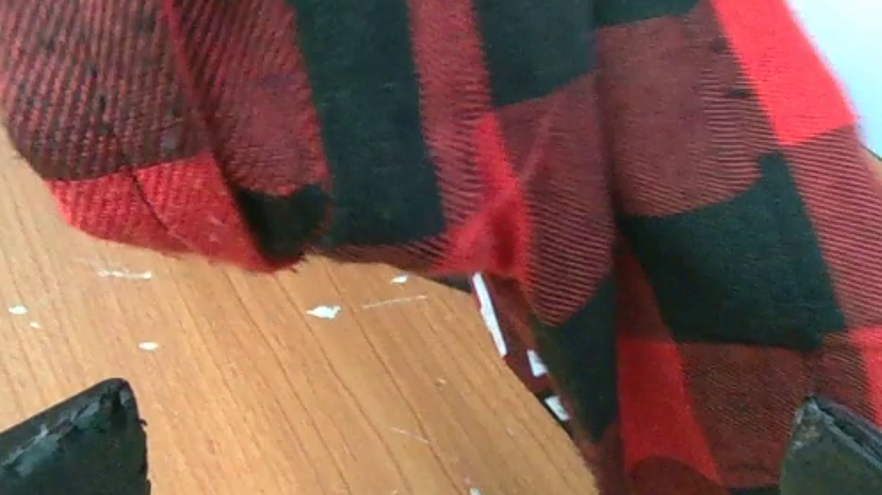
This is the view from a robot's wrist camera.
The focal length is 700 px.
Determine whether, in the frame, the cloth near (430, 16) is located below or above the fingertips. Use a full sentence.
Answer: The cloth near (430, 16) appears above the fingertips in the frame.
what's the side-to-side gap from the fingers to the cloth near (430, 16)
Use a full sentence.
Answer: The side offset from the fingertips to the cloth near (430, 16) works out to 0.5 cm to the left.
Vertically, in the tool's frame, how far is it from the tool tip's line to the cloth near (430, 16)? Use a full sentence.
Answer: The gripper's vertical error to the cloth near (430, 16), expressed in its own frame, is 5.0 cm up.
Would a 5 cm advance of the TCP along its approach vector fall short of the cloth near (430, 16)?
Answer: No.
